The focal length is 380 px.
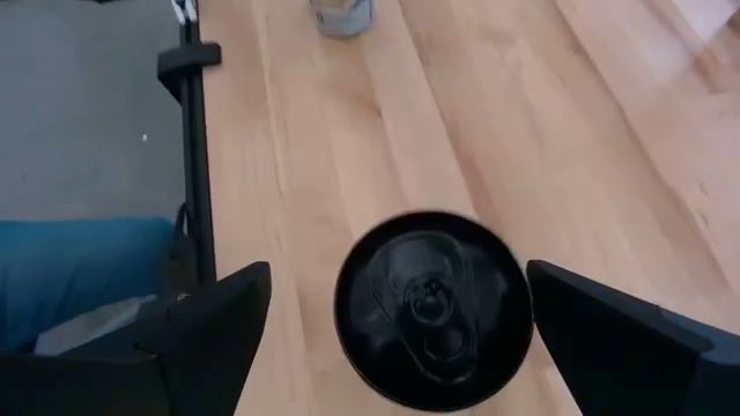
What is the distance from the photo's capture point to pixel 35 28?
4.812 feet

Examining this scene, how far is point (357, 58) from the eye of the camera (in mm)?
340

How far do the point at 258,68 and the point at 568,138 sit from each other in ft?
0.896

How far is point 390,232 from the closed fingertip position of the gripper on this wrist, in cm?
1.3

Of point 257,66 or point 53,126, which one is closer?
point 257,66

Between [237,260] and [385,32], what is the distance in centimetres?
24.2

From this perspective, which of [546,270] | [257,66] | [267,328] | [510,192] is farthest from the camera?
[257,66]

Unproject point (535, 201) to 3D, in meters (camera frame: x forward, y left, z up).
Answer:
(0.274, -0.123, 0.007)

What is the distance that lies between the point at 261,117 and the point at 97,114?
127.1 cm

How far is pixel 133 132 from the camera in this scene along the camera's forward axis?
1.221 metres

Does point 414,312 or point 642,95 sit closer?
point 414,312

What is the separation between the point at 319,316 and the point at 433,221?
0.169 metres

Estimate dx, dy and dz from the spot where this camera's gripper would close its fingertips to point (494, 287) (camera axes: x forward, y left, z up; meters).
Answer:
(-0.005, -0.025, -0.003)

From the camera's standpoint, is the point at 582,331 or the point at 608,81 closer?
the point at 582,331

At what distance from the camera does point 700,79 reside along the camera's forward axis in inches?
11.80

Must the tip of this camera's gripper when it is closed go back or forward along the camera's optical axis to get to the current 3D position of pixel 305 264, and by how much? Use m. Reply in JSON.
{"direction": "forward", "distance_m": 0.164}

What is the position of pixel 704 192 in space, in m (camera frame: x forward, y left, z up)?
(0.265, -0.240, 0.013)

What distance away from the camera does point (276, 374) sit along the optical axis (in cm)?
24.6

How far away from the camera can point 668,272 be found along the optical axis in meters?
0.247

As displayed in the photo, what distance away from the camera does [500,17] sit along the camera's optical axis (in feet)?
1.124

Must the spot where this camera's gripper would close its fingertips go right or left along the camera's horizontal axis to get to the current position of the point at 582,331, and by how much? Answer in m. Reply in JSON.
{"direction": "right", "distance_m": 0.037}

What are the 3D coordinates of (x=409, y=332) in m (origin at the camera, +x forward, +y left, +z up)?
(0.102, -0.012, -0.033)

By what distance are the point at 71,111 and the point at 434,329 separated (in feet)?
5.289

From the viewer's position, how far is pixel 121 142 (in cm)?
121.3

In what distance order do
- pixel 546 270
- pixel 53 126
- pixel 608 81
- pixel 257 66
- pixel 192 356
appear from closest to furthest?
pixel 192 356
pixel 546 270
pixel 608 81
pixel 257 66
pixel 53 126

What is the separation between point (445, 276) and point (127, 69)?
5.187ft

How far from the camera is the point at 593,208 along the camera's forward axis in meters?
0.268
